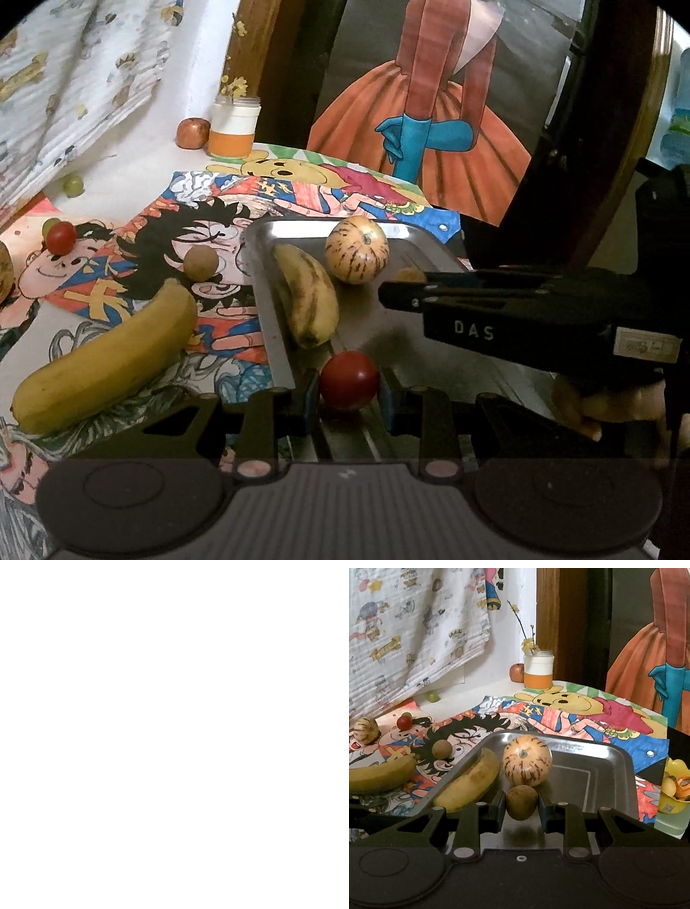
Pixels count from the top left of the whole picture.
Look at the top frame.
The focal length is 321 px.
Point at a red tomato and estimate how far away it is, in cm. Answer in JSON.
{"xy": [349, 379], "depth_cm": 14.7}
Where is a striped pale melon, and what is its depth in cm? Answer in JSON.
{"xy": [357, 249], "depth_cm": 23.5}
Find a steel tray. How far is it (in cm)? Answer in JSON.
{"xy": [268, 310], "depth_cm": 19.8}
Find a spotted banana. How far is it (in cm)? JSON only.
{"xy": [308, 296], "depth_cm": 19.5}
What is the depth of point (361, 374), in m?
0.15
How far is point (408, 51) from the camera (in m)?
0.59
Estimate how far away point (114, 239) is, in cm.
22.7
